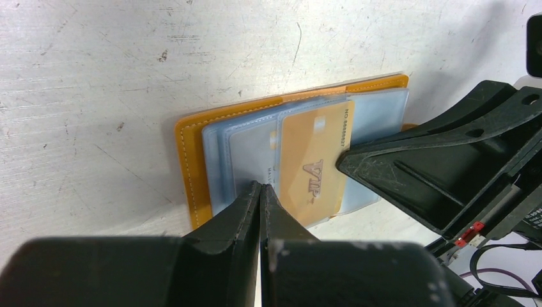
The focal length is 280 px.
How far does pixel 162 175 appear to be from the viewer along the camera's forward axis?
5.29 inches

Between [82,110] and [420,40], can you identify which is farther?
[420,40]

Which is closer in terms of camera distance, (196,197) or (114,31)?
(114,31)

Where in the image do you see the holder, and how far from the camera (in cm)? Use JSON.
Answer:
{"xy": [192, 166], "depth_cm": 13.8}

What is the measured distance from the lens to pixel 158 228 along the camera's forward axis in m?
0.148

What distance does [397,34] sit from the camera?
170 millimetres

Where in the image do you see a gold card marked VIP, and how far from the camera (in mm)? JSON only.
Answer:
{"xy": [316, 163], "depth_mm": 171}

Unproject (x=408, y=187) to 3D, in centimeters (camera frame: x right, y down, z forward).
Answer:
(9.1, 2.0, 18.0)

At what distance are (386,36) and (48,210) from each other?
0.196 metres

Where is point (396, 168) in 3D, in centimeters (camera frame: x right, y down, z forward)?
(8.1, 0.7, 17.6)

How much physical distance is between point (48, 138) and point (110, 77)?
3.2 centimetres

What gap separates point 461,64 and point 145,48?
0.239m

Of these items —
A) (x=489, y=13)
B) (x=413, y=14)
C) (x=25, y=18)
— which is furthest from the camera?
(x=489, y=13)

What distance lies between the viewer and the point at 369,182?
7.10 inches

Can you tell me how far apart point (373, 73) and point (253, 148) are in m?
0.095

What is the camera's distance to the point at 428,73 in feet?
0.678

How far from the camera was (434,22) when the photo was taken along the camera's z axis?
18.3 centimetres

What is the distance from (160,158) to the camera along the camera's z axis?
129 millimetres

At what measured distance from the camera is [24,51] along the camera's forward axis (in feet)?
0.289
